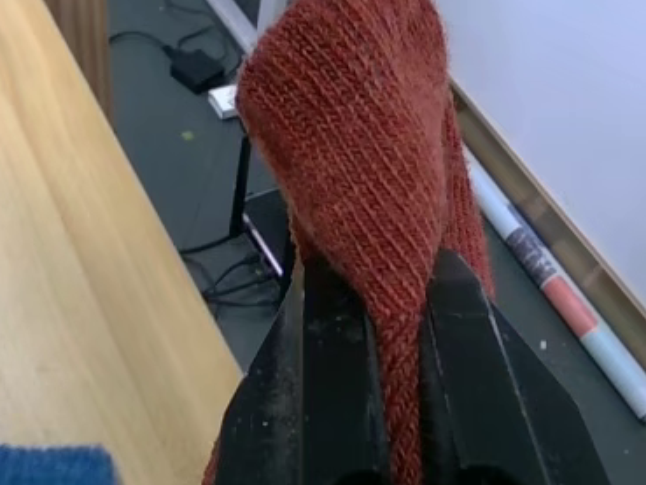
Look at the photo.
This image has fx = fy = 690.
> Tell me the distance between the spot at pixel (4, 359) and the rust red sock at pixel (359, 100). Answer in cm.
18.4 centimeters
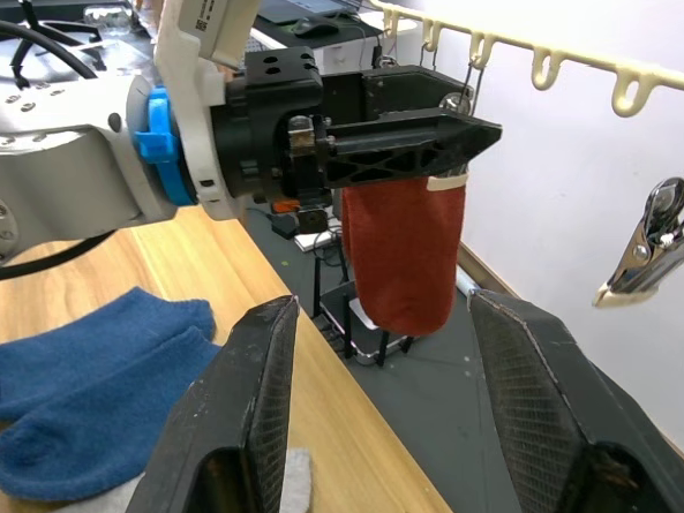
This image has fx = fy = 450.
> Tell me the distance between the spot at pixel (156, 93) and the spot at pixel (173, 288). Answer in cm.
25.9 centimeters
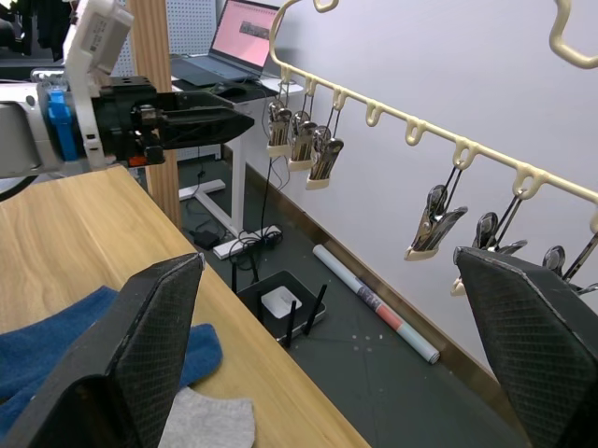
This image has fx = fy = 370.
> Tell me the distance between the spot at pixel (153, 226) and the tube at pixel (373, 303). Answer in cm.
90.6 centimeters
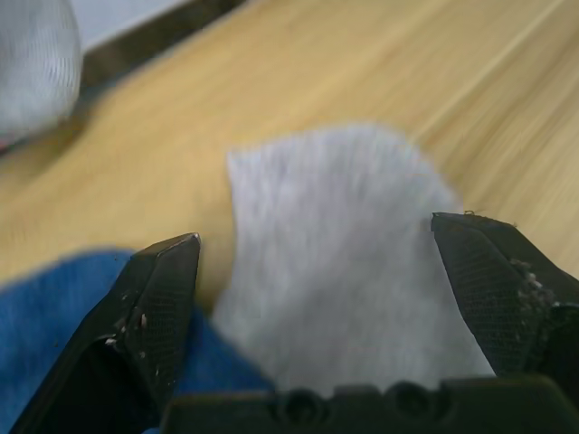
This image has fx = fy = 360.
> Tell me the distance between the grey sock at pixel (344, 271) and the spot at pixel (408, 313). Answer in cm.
2.2 centimeters
